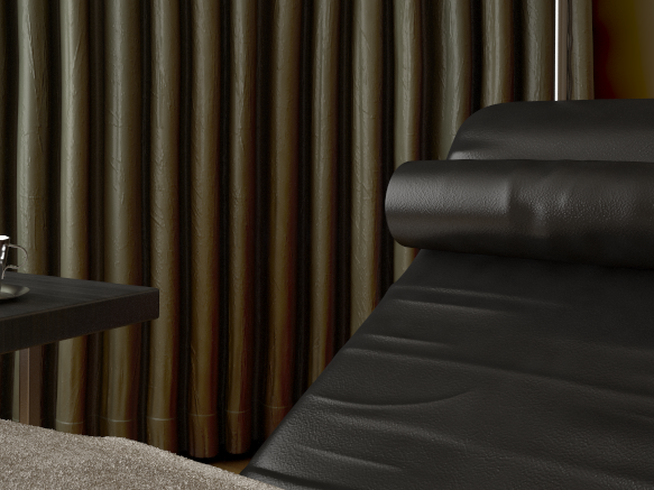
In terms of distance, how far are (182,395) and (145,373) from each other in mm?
104

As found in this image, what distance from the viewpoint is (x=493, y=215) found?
1348 millimetres

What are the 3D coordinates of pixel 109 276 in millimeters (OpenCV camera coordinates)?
(-483, 70, 2186)

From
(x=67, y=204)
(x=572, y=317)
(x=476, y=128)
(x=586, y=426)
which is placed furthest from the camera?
(x=67, y=204)

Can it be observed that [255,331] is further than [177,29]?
Yes

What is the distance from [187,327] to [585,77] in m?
1.07

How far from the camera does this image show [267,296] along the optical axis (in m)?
2.34

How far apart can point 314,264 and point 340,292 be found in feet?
0.38

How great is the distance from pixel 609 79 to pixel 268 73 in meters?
0.86

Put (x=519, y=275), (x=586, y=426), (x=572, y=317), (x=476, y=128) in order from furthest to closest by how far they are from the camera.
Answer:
(x=476, y=128), (x=519, y=275), (x=572, y=317), (x=586, y=426)

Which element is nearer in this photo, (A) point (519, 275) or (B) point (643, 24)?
(A) point (519, 275)

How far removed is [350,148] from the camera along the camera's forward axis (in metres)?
2.34

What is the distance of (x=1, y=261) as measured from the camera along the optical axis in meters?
1.28

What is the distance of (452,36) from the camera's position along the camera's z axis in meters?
2.25

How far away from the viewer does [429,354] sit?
132 centimetres

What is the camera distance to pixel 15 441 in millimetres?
769

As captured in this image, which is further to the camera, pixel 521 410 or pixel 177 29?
pixel 177 29

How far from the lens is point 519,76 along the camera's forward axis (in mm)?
2312

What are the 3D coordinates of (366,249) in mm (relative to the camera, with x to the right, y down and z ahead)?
(89, 9, 2316)

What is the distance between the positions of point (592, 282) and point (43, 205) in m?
1.27

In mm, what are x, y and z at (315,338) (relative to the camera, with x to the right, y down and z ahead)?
(-28, 216, 2361)

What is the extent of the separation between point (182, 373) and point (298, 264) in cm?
38

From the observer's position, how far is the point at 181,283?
89.4 inches
